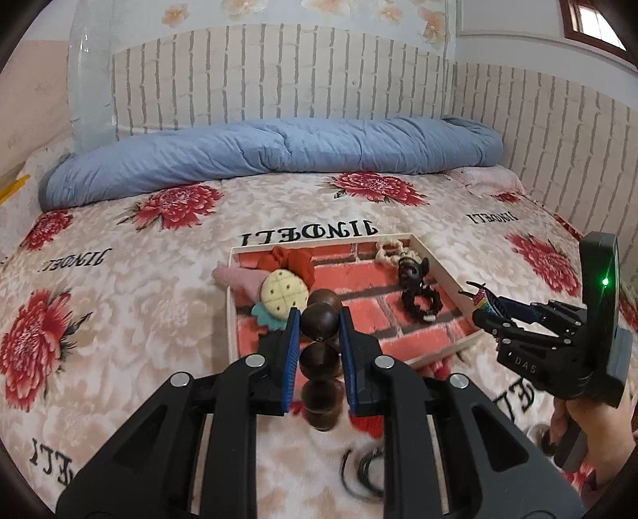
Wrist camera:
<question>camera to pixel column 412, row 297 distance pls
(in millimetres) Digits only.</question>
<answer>336</answer>
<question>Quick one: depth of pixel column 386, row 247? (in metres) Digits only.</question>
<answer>0.436</answer>
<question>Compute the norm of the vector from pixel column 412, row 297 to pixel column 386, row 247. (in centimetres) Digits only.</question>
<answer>12.5</answer>
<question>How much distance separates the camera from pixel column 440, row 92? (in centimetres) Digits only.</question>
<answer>110.3</answer>
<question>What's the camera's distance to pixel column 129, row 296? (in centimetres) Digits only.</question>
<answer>30.4</answer>
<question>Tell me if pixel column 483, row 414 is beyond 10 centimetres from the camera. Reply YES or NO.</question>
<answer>NO</answer>
